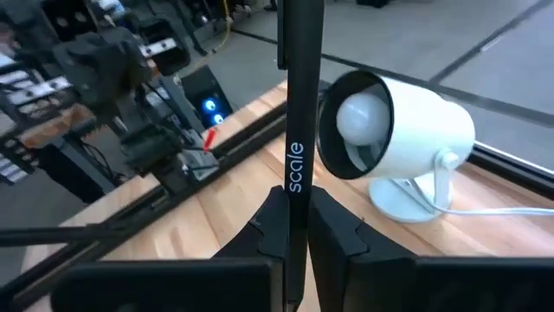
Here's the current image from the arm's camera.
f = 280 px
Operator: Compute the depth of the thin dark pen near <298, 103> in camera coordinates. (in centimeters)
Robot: I'd estimate 8.6cm.
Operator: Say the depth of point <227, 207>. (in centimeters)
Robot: 49.2cm, roughly.
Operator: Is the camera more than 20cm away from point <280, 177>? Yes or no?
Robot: Yes.
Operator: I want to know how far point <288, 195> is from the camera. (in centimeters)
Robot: 9.6cm.
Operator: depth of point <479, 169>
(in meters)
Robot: 0.378m, roughly.
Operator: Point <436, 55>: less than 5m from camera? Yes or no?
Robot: Yes.
